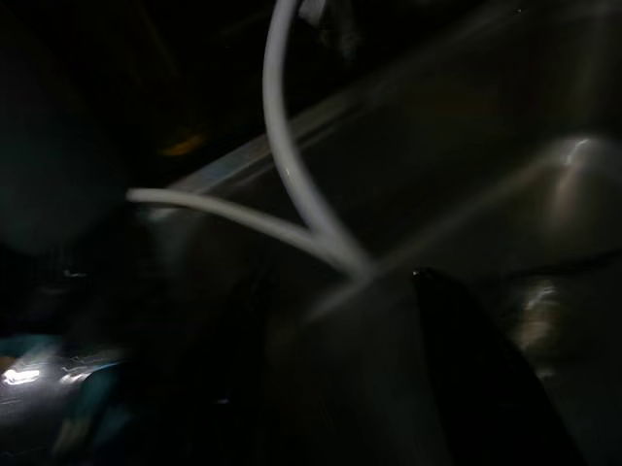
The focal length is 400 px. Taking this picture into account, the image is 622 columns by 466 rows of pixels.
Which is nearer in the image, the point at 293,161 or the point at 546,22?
the point at 293,161

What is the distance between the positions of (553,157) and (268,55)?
0.410 metres

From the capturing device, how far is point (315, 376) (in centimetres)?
40.2

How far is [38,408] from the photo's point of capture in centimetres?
16.4

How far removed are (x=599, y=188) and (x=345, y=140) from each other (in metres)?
0.314

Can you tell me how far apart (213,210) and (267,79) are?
0.129 meters

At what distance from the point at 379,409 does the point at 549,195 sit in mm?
319

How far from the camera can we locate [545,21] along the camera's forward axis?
0.411m

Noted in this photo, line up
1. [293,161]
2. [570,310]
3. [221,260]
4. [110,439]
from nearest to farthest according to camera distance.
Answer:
[110,439] → [293,161] → [221,260] → [570,310]

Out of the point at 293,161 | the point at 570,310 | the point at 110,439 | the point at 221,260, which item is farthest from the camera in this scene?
the point at 570,310

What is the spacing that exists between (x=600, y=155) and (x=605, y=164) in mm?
13

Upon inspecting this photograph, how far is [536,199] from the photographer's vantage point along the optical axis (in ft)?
1.560

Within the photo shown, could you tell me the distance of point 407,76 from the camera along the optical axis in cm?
37.7

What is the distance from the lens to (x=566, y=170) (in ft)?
1.579

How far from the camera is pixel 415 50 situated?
380mm

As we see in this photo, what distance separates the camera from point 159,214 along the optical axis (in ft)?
1.070

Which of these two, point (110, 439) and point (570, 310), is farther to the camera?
point (570, 310)

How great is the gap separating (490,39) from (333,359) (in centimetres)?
36.4

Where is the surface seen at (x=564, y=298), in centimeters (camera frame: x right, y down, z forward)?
(25.4, 7.3, 40.4)

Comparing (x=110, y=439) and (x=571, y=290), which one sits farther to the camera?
(x=571, y=290)

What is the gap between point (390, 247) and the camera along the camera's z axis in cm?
47.0

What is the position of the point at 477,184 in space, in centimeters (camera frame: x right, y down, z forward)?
(19.9, -5.2, 48.8)

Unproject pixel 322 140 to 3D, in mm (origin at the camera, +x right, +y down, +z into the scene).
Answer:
(6, -79, 362)
